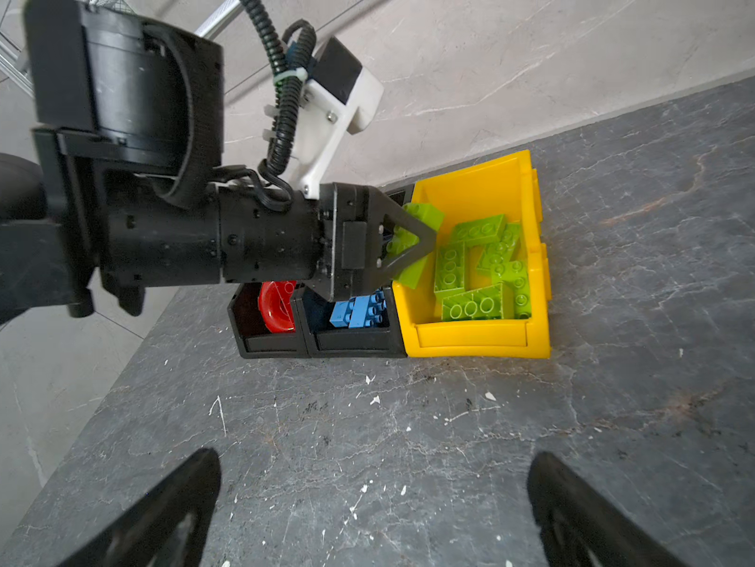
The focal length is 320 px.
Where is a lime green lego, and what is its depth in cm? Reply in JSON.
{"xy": [411, 239], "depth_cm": 25.0}
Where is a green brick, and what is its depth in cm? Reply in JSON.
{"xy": [474, 233], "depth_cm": 35.6}
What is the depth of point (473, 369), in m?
0.291
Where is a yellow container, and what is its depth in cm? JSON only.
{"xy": [493, 187], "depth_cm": 33.5}
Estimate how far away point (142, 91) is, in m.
0.131
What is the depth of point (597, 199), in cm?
33.2
